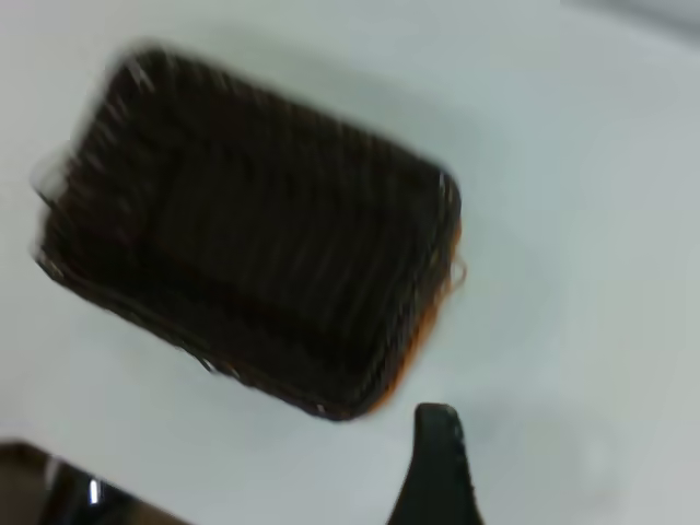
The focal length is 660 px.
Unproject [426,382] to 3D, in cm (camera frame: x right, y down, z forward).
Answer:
(7.3, 10.1, 59.1)

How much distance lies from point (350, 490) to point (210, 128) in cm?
34.2

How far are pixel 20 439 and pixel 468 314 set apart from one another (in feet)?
1.415

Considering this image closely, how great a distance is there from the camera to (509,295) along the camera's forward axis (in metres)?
0.593

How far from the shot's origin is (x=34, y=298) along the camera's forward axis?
0.648m

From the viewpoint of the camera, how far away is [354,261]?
1.910 ft

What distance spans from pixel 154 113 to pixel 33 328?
241mm

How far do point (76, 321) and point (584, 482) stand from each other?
48.1cm

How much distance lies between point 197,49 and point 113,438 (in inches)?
15.12

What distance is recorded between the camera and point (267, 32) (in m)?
0.661

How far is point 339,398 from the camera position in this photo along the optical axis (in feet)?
1.610

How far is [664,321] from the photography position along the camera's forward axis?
574 millimetres

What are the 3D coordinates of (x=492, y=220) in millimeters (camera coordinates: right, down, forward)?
(135, -43, 604)

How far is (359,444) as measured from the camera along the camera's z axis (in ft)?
1.932

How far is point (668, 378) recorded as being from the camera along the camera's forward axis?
0.567 metres

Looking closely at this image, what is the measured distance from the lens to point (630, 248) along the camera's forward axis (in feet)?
1.923

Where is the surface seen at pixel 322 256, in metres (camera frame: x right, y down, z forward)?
(-0.019, -0.010, 0.589)

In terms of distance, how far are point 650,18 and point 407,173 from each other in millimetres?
290
